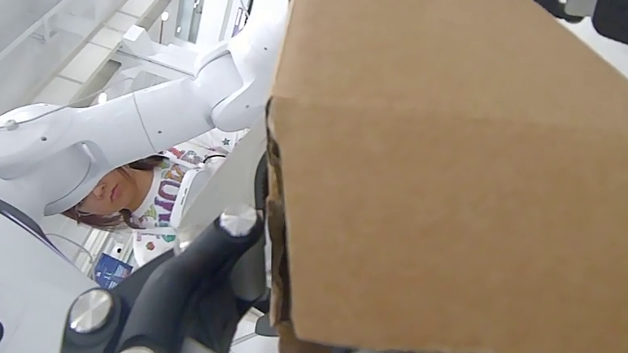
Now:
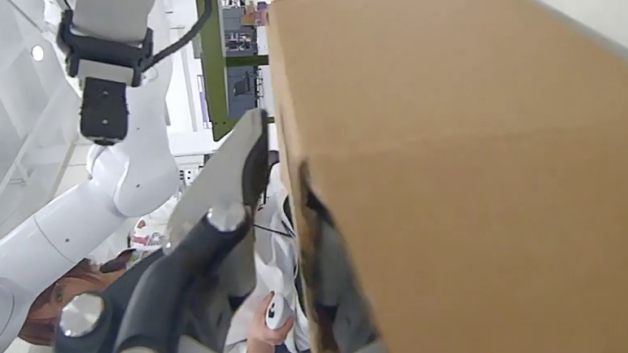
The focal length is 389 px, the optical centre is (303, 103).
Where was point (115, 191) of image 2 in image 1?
[221, 102]
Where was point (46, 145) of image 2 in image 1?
[77, 14]
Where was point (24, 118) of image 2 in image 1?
out of view
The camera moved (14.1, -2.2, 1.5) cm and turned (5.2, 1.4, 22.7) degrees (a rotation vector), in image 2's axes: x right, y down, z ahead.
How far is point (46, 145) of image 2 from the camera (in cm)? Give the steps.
In image 1: (77, 14)
Lens distortion: too large to triangulate
Depth by eye: about 519.1 cm
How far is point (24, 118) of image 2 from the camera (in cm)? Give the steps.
In image 1: out of view, so can't triangulate
Depth by eye: about 487.0 cm
